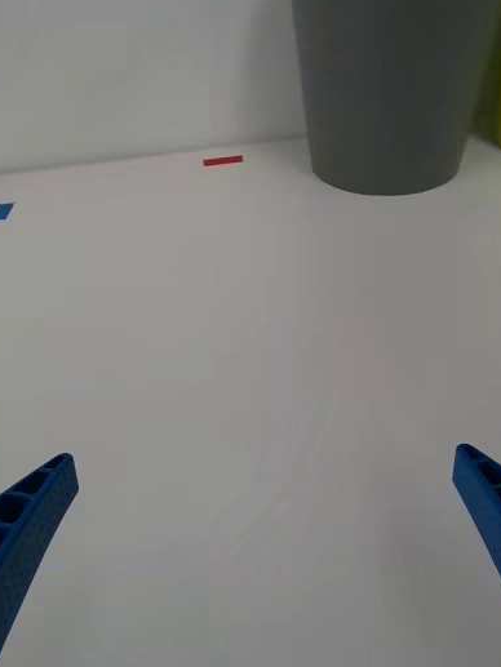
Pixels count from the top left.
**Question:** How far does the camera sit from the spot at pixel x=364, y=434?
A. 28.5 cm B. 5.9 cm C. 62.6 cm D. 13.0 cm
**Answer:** A. 28.5 cm

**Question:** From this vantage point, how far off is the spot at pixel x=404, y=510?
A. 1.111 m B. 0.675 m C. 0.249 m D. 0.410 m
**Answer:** C. 0.249 m

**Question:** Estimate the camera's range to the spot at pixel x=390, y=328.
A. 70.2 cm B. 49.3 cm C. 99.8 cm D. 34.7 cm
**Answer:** D. 34.7 cm

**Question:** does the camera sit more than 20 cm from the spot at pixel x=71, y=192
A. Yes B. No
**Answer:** A. Yes

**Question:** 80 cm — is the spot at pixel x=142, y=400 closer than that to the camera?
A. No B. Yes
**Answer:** B. Yes

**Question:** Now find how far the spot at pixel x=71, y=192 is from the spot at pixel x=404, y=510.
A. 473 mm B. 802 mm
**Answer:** A. 473 mm

